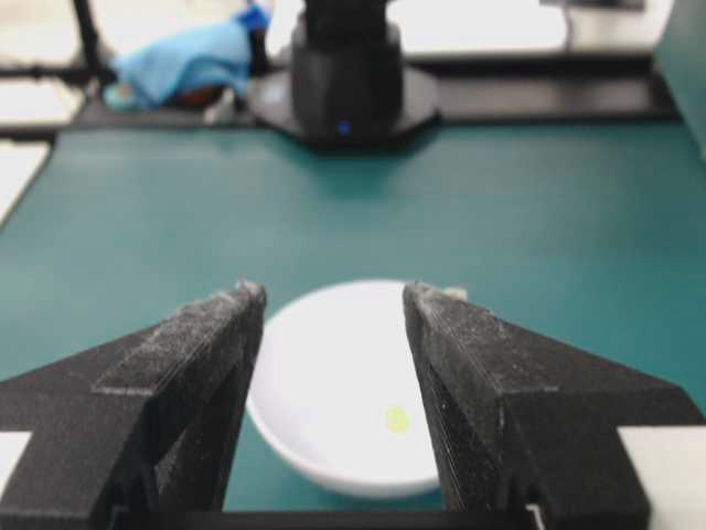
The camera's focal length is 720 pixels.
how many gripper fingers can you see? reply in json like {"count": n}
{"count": 2}
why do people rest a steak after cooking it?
so it keeps its juices
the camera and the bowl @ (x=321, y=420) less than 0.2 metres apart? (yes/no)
no
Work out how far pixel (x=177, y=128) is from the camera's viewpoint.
approximately 0.788 metres
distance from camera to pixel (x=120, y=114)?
approximately 0.819 metres
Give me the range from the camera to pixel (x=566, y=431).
approximately 0.082 metres
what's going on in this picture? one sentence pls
a robot gripper is hovering over a teal tabletop with a round white dish that has a small yellow spot or object on it, and a black robot base and a blue cloth are blurry in the background.
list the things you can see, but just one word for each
gripper, dish, table, cloth, base
